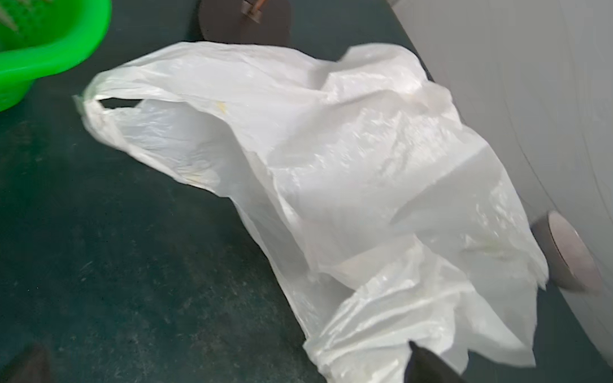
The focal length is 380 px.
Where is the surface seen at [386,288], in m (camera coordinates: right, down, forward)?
(0.042, 0.052, 0.241)

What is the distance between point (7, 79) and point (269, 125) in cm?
19.6

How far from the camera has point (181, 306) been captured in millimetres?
263

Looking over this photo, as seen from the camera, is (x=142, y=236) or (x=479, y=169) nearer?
(x=142, y=236)

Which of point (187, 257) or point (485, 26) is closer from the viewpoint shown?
point (187, 257)

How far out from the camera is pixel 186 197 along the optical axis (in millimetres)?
298

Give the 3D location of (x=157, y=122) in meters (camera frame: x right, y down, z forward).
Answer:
(-0.114, -0.049, 0.270)

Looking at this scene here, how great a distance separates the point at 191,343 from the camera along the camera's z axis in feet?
0.85

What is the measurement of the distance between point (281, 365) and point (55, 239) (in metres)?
0.18

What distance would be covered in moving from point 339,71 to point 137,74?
0.20m

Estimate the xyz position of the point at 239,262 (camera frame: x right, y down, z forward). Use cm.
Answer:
(-5.7, 5.3, 31.1)

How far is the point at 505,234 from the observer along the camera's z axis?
361mm

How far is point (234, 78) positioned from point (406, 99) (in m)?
0.19

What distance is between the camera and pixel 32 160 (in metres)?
0.22

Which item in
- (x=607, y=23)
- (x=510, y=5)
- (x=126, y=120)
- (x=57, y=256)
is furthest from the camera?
(x=510, y=5)

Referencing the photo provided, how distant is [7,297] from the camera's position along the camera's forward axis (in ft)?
0.63

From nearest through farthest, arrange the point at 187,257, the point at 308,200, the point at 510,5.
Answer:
the point at 187,257 < the point at 308,200 < the point at 510,5

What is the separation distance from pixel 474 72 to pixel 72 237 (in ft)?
2.47

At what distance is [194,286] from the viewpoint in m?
0.28

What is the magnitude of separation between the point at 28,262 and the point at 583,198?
78.1 centimetres

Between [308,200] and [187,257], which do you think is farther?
[308,200]

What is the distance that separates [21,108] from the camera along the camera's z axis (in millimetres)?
230

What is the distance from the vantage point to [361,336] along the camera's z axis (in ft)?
0.80
